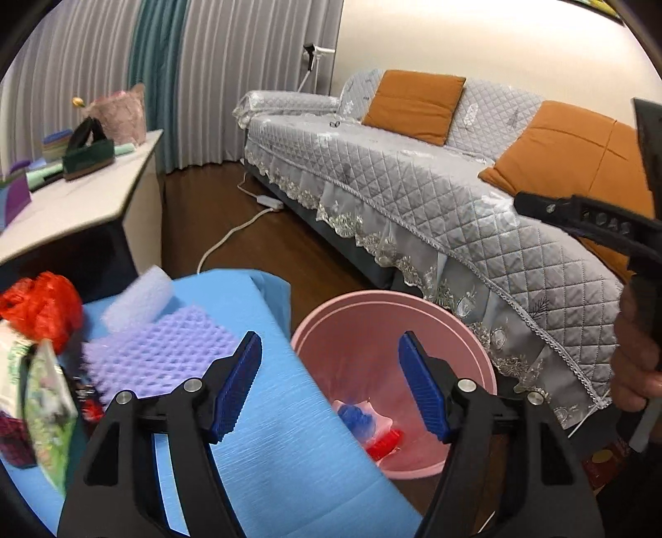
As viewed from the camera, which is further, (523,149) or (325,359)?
(523,149)

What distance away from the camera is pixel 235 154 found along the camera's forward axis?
73.19 inches

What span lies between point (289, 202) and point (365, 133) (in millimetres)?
431

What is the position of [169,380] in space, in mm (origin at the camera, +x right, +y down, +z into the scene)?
(-116, 79, 143)

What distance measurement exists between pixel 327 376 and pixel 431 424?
34.0 cm

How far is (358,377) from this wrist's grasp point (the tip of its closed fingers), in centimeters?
34.3

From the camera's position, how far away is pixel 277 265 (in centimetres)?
83.0

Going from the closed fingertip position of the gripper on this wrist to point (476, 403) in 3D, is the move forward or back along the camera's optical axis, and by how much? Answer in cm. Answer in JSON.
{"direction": "back", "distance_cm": 6.9}

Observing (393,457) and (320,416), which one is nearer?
(320,416)

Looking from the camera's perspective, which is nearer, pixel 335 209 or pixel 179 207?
pixel 335 209

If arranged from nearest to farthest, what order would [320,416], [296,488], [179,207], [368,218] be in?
[296,488] < [320,416] < [368,218] < [179,207]

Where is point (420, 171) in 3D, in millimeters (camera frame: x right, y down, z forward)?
(187, -207, 486)

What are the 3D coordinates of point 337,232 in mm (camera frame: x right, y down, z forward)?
(18, -106, 723)

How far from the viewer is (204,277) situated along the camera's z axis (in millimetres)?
277

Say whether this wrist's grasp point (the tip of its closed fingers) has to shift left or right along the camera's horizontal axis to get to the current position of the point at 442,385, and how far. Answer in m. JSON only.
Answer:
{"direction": "right", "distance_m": 0.038}

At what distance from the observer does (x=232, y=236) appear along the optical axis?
0.94 m

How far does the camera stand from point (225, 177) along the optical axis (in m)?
1.53

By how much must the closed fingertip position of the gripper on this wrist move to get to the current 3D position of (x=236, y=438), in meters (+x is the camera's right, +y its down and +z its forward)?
(-0.067, 0.086, 0.013)

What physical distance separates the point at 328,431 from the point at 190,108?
211.9cm

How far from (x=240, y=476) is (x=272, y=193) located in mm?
1335

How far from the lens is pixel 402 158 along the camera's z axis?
0.52 meters

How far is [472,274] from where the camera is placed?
0.44 m

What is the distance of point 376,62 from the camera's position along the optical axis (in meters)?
1.34

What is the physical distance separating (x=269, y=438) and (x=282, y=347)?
0.09m

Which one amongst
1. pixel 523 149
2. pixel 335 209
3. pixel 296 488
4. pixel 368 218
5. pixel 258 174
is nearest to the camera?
pixel 296 488

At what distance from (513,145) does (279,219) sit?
3.061ft

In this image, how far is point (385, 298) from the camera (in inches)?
13.76
